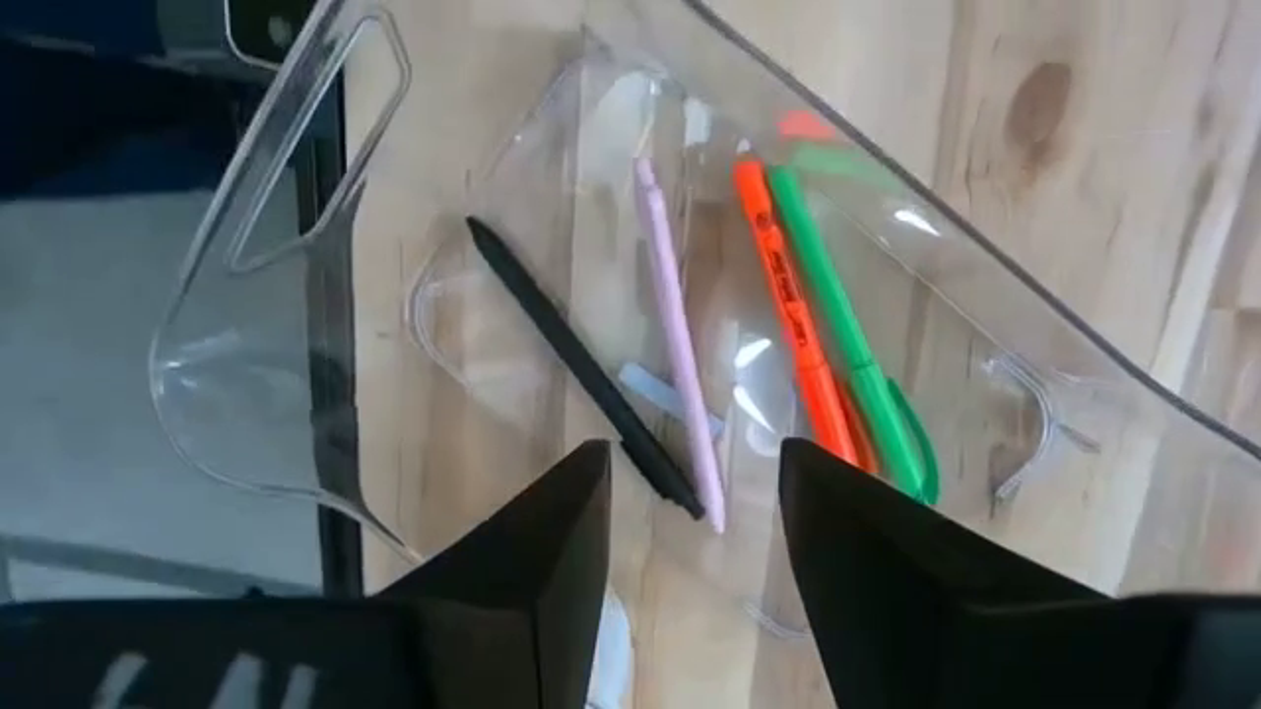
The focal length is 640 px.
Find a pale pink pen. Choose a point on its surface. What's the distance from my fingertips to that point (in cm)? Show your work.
Where the fingertips would meet: at (703, 465), depth ≈ 10.9 cm
Pale pink pen: at (655, 217), depth ≈ 24.0 cm
Ahead = object depth − fingertip depth = 24.0 − 10.9 = 13.1 cm
Right of the fingertips ≈ -0.5 cm
Down from the fingertips ≈ -7.0 cm
Distance = √(ahead² + right² + down²) = √(13.1² + (-0.5)² + (-7.0)²) = 14.9 cm
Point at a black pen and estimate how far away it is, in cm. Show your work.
Pixel: (641, 444)
Edge pixels: (467, 220), (698, 519)
Apparent size = √((698 − 467)² + (519 − 220)²) = 378 px
Physical size ≈ 15.2 cm
Depth = focal length × physical size / apparent size = 640 × 15.2 / 378 = 25.7 cm
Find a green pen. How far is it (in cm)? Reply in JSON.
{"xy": [873, 396], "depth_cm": 23.1}
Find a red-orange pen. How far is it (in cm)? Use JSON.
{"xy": [816, 383], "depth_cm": 23.4}
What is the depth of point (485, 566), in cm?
6.3
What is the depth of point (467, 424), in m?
0.273
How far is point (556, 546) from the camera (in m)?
0.067
